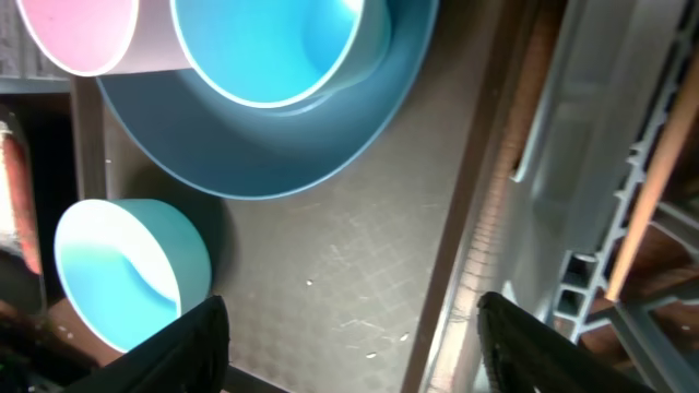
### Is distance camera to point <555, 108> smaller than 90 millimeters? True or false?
false

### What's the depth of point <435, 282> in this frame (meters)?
approx. 0.215 meters

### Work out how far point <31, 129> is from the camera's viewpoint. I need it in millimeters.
approx. 263 millimeters

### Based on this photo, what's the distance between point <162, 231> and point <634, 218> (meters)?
approx. 0.263 meters

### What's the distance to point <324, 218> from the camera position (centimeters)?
approx. 23.2 centimeters

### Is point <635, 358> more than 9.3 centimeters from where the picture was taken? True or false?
true

